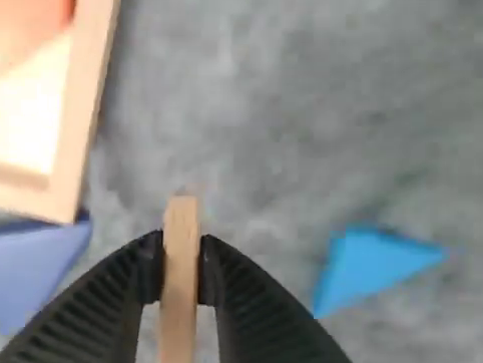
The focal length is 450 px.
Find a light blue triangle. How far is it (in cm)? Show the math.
Location: (372, 259)
Opposite edges: (354, 228), (383, 289)
Size in pixels = √((383 - 354)² + (289 - 228)²) = 68 px
Real size ≈ 2.4 cm
Depth = focal length · real size / size in pixels = 450 · 2.4 / 68 = 15.9 cm
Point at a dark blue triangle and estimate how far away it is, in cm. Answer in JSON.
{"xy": [22, 259], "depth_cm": 15.7}
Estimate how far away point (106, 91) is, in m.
0.137
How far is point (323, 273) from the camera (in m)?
0.159
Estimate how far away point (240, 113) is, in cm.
14.0
